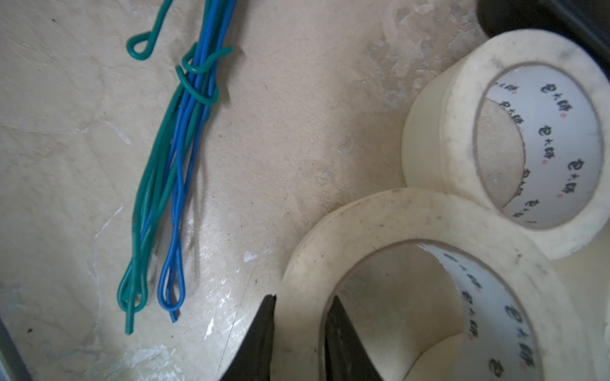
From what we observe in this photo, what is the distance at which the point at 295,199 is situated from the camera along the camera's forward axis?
132 mm

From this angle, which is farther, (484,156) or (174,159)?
(484,156)

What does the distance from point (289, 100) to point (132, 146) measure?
0.304ft

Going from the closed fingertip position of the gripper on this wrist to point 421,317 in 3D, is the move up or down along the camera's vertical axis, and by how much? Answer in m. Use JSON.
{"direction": "down", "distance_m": 0.029}

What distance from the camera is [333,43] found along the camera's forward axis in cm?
13.6

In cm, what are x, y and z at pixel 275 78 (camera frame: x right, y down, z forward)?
(-1.7, -6.2, 13.1)

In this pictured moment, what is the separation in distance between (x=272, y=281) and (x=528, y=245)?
119 millimetres

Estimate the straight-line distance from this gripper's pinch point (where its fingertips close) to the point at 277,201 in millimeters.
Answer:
57

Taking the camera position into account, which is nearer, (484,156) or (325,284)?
(325,284)

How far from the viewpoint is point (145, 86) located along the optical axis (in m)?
0.121

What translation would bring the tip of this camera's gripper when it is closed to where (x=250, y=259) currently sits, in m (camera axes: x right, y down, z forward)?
(-0.032, -0.010, 0.033)

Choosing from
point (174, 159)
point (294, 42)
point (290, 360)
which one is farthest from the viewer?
point (294, 42)

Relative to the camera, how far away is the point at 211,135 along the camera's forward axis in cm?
12.6

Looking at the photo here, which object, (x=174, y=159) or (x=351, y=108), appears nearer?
(x=174, y=159)

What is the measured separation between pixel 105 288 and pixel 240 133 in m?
0.111

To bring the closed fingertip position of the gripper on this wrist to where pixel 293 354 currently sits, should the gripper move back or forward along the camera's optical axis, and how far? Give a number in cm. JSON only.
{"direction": "back", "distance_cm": 2.3}

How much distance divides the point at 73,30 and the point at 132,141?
0.065m

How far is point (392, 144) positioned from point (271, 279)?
0.365 feet

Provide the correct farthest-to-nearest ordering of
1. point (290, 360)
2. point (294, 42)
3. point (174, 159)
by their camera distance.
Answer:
point (294, 42) → point (174, 159) → point (290, 360)

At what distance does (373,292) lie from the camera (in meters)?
0.136

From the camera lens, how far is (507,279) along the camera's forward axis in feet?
0.257

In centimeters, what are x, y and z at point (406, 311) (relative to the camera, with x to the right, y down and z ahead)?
(6.7, 7.6, 13.8)

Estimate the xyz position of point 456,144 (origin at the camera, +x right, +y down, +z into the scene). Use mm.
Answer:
(76, -20, 106)

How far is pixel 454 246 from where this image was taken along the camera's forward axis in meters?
0.080

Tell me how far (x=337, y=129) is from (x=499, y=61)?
0.286ft

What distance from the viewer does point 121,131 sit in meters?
0.119

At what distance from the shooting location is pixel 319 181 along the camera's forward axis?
0.134 metres
